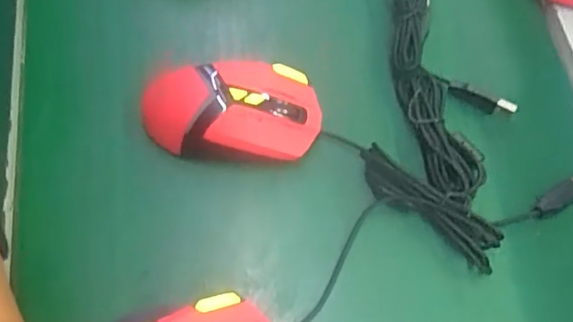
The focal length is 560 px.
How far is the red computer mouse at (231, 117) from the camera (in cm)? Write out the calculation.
Opposite edges: (139, 110), (321, 110)
True span: about 12.6 cm
Span in pixels = 321 - 139 = 182 px
Distance = focal length * true span / span in pixels = 560 * 12.6 / 182 = 38.8 cm
